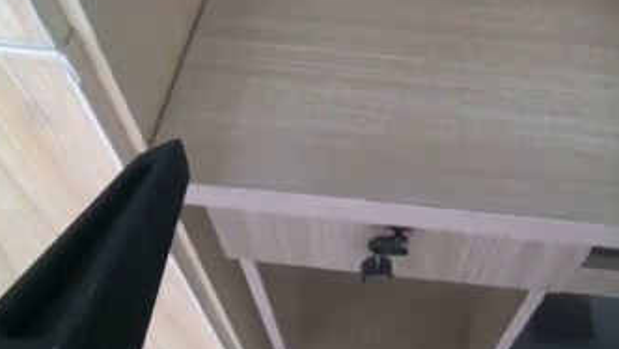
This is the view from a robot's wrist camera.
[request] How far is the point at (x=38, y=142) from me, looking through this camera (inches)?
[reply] 15.5
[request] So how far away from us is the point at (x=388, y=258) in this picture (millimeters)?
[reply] 448
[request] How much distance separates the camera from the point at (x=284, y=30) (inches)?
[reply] 18.7
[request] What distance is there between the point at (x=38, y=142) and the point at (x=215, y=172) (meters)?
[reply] 0.108
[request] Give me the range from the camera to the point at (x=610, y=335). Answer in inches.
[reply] 40.4
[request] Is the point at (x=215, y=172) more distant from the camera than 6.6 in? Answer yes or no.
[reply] Yes.
